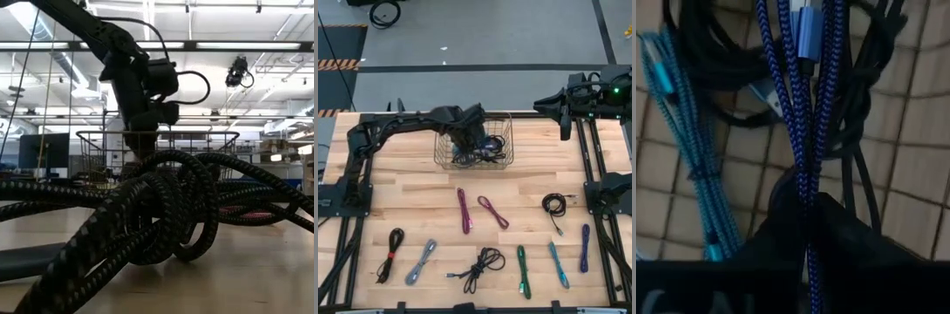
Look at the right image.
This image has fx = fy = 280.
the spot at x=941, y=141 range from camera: 0.172 m.
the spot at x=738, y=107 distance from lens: 0.165 m.
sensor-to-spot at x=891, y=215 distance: 0.173 m.
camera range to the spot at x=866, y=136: 0.170 m.
